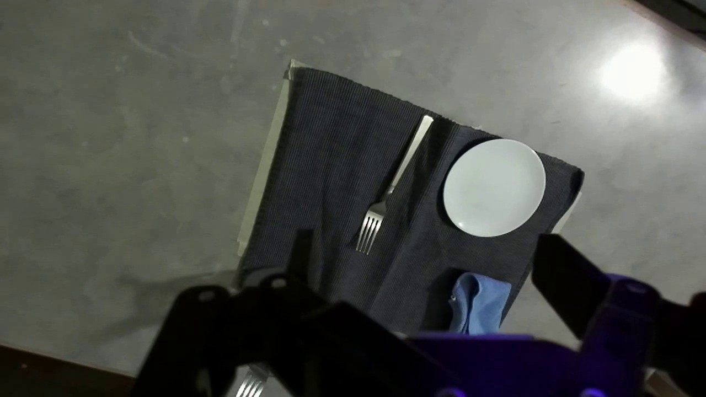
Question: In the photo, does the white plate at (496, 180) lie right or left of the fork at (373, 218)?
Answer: right

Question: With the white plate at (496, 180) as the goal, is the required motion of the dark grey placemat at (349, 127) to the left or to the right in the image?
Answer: right

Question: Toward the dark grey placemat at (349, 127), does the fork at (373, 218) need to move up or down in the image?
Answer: up

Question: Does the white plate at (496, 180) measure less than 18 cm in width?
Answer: yes

